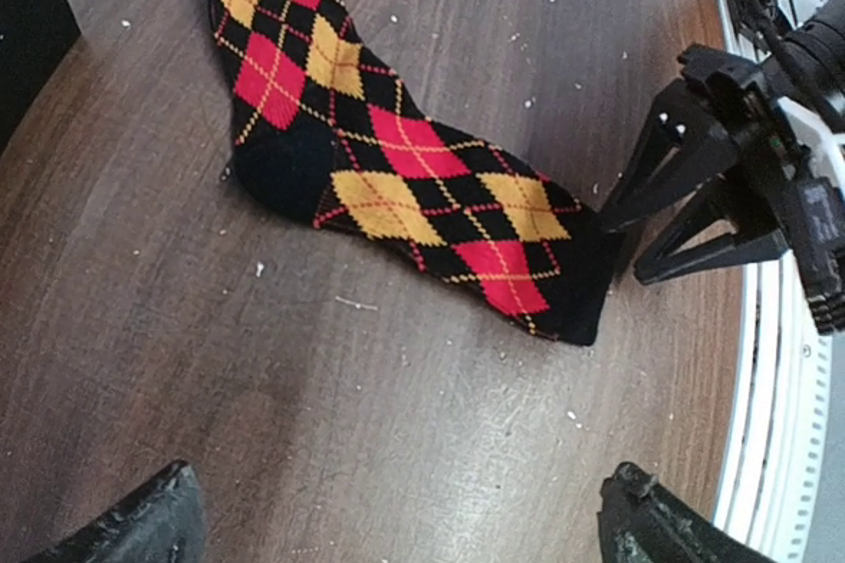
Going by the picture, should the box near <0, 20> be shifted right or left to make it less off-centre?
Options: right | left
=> right
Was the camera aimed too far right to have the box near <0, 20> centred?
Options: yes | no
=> yes
